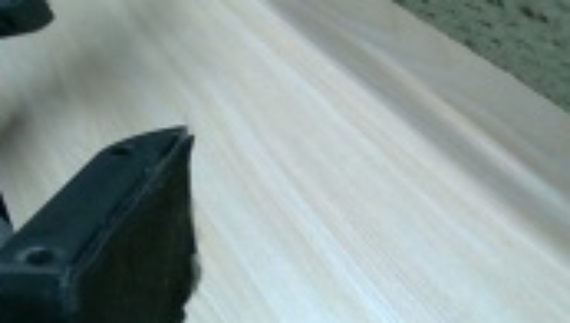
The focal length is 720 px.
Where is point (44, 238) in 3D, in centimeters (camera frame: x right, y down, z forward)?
(-2.3, 0.7, 7.2)

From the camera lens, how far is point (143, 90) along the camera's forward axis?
0.449 m

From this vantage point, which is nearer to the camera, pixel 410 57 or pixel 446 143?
pixel 446 143

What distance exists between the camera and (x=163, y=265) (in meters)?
0.087

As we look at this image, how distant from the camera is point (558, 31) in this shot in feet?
0.674

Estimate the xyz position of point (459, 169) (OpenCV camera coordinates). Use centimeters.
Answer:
(7.1, 0.3, 28.4)

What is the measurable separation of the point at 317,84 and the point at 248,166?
53 mm

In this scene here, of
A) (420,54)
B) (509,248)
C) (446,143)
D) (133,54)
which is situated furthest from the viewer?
(133,54)

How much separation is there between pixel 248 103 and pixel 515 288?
0.599ft

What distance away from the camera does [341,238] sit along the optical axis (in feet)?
1.003

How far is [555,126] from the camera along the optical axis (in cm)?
26.5

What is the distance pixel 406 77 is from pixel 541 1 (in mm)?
129

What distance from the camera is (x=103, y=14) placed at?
1.719 feet

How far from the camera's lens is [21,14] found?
375 millimetres

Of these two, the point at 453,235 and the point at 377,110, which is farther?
the point at 377,110

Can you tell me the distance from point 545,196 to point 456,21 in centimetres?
8.0

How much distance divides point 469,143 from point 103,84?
0.276m

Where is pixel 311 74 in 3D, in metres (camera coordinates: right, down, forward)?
(0.014, -0.044, 0.362)

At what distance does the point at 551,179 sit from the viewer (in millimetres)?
257

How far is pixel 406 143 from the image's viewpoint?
306 mm

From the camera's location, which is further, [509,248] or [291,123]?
[291,123]

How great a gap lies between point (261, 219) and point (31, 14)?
0.161 metres

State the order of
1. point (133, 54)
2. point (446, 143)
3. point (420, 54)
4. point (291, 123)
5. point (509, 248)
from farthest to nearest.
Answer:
point (133, 54) > point (291, 123) > point (420, 54) > point (446, 143) > point (509, 248)
